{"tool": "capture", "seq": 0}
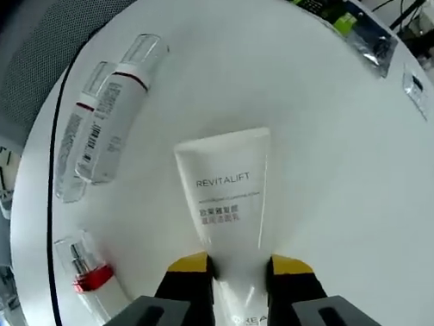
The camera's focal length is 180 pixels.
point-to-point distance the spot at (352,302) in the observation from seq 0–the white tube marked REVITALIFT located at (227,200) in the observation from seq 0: 0.18 metres.
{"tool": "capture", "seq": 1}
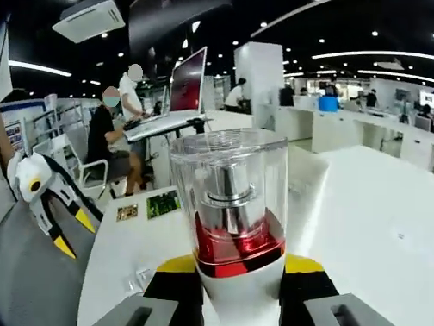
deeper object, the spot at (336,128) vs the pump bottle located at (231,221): The spot at (336,128).
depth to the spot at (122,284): 0.22 metres.
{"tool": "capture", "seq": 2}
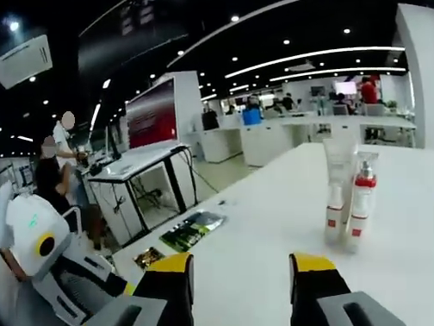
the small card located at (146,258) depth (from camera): 0.34 metres.
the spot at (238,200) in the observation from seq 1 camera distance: 0.06 metres.
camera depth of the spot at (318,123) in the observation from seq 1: 2.52 metres.
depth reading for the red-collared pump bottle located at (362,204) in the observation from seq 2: 0.20 metres.
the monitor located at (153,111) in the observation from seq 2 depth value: 0.64 metres.
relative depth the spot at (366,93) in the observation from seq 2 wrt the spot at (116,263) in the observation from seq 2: 2.31 metres.
